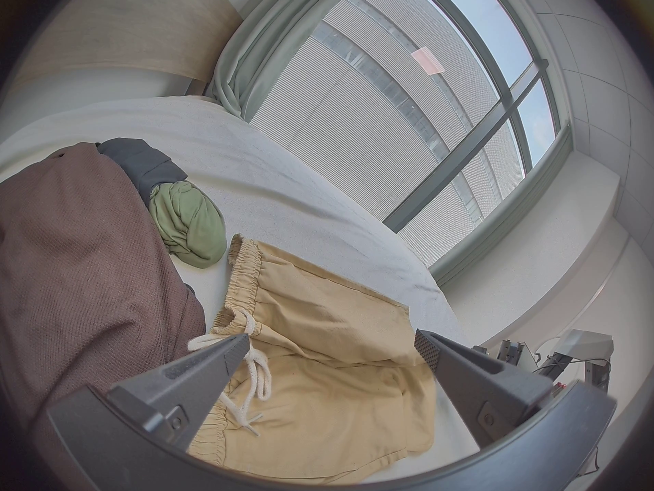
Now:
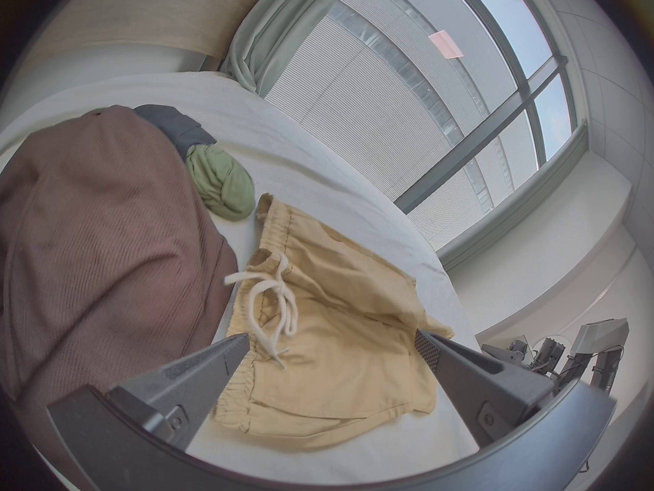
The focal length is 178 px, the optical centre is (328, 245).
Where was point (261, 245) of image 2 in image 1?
[227, 303]
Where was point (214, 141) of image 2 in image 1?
[184, 177]
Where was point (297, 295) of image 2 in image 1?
[271, 356]
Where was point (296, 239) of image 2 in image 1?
[267, 292]
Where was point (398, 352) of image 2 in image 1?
[390, 395]
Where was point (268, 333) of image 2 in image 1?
[238, 401]
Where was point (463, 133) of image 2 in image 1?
[449, 147]
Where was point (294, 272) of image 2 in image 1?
[264, 333]
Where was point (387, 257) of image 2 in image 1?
[377, 286]
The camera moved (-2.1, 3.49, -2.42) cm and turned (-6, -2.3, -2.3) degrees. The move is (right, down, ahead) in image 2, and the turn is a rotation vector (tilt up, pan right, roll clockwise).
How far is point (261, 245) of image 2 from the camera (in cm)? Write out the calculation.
Match in image 1: (227, 303)
Lens distortion: too large to triangulate
Estimated depth ~ 18.3 cm
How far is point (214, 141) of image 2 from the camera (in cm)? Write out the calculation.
Match in image 1: (184, 177)
Lens distortion: too large to triangulate
Estimated depth ~ 23.4 cm
